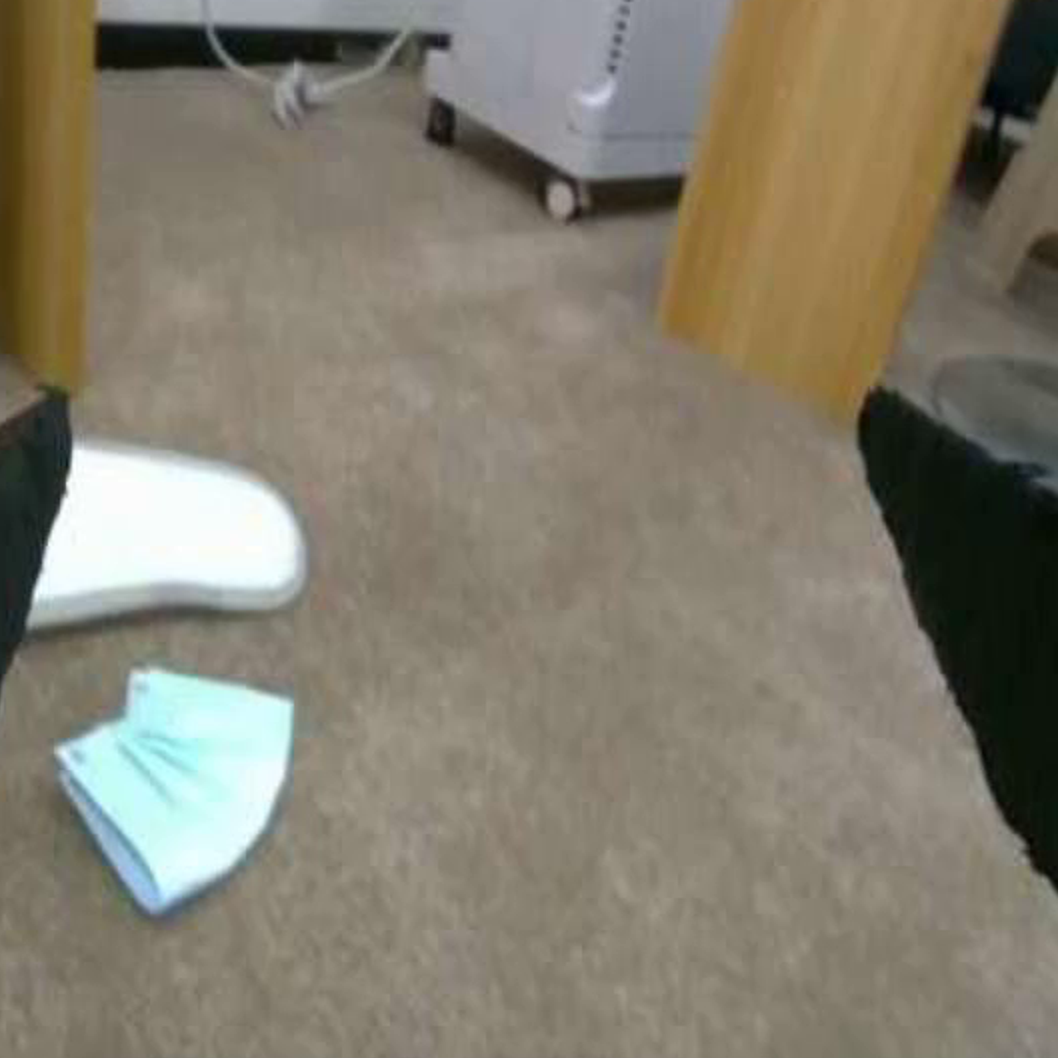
Give your best guess for how wide the light-blue face mask is. I need it in mm. Digits only.

114

